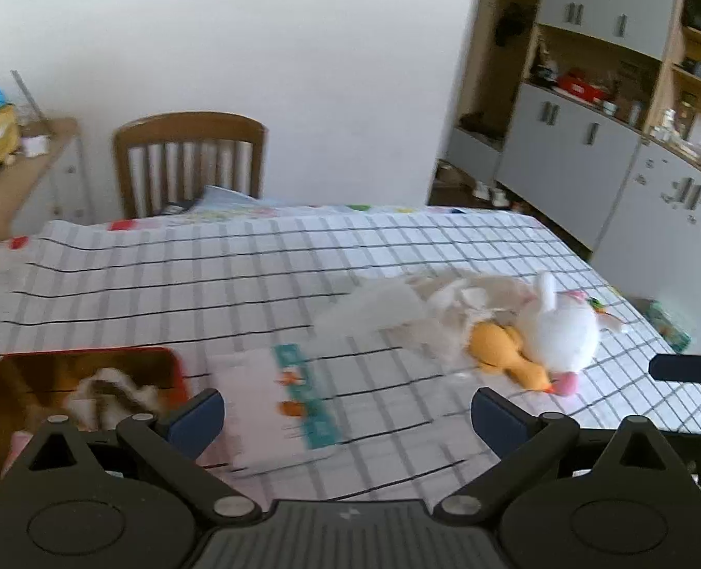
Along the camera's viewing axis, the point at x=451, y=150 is 301.7cm out.
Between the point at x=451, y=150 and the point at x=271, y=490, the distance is 316.6cm.
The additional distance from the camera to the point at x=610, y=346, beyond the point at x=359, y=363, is 7.4cm.
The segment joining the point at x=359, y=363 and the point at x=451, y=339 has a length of 9.4cm.
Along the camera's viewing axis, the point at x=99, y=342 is 33.2cm out.
